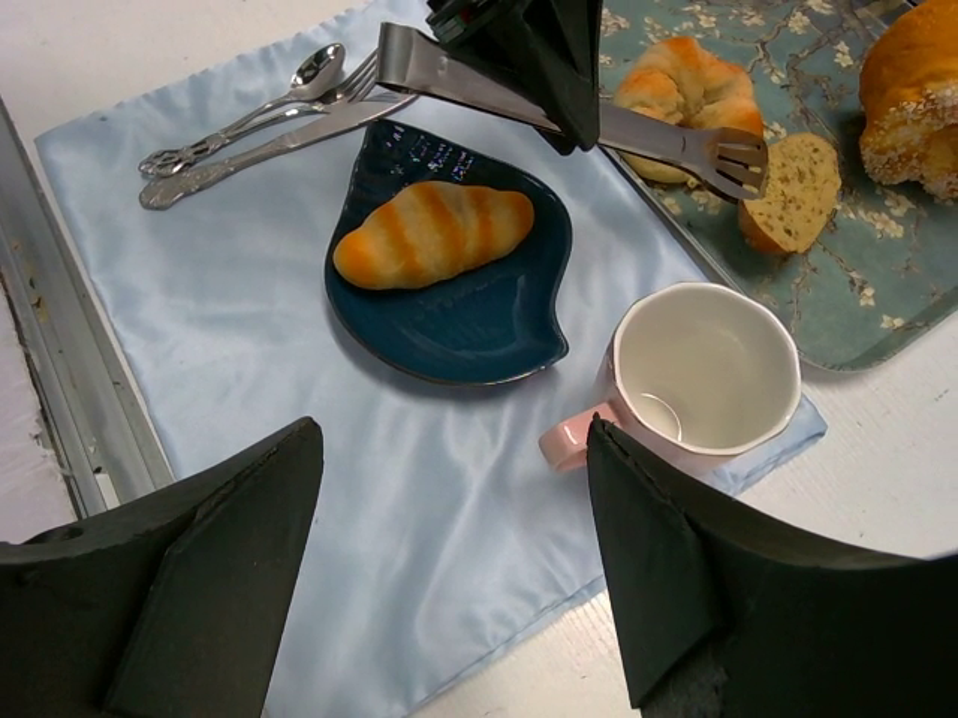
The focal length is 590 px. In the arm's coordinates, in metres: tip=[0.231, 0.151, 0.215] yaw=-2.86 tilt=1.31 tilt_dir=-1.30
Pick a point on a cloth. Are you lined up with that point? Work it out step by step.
Cloth: pixel (452, 434)
Going straight down, the gripper lands at: (457, 540)
Offset right in the image ≈ -0.004 m
Offset up in the image ≈ 0.062 m
Image right, in the arm's axes = (cos(yaw), sin(yaw)) = (cos(-2.86), sin(-2.86)) = (-0.961, -0.278)
Image up, in the arm's axes = (-sin(yaw), cos(yaw)) = (0.278, -0.961)
Move = offset right × image right + offset up × image up = -0.004 × (-0.961, -0.278) + 0.062 × (0.278, -0.961) = (0.021, -0.058) m
Target = tip + move = (0.231, 0.151) + (0.021, -0.058) = (0.252, 0.093) m
Distance to move = √(0.021² + (-0.058)²) = 0.062 m
Lined up (within 0.02 m)? 0.062 ≥ 0.02, so no
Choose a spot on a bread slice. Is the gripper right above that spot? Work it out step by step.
Bread slice: pixel (791, 192)
Going straight down, the gripper lands at: (457, 540)
Offset right in the image ≈ 0.216 m
Offset up in the image ≈ 0.218 m
Image right, in the arm's axes = (cos(yaw), sin(yaw)) = (cos(-2.86), sin(-2.86)) = (-0.961, -0.278)
Image up, in the arm's axes = (-sin(yaw), cos(yaw)) = (0.278, -0.961)
Move = offset right × image right + offset up × image up = 0.216 × (-0.961, -0.278) + 0.218 × (0.278, -0.961) = (-0.147, -0.270) m
Target = tip + move = (0.231, 0.151) + (-0.147, -0.270) = (0.084, -0.119) m
Distance to move = √((-0.147)² + (-0.270)²) = 0.307 m
Lined up (within 0.02 m)? 0.307 ≥ 0.02, so no
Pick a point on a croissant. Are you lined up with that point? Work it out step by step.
Croissant: pixel (681, 83)
Going straight down, the gripper lands at: (457, 540)
Offset right in the image ≈ 0.151 m
Offset up in the image ≈ 0.301 m
Image right, in the arm's axes = (cos(yaw), sin(yaw)) = (cos(-2.86), sin(-2.86)) = (-0.961, -0.278)
Image up, in the arm's axes = (-sin(yaw), cos(yaw)) = (0.278, -0.961)
Move = offset right × image right + offset up × image up = 0.151 × (-0.961, -0.278) + 0.301 × (0.278, -0.961) = (-0.061, -0.331) m
Target = tip + move = (0.231, 0.151) + (-0.061, -0.331) = (0.170, -0.180) m
Distance to move = √((-0.061)² + (-0.331)²) = 0.337 m
Lined up (within 0.02 m)? 0.337 ≥ 0.02, so no
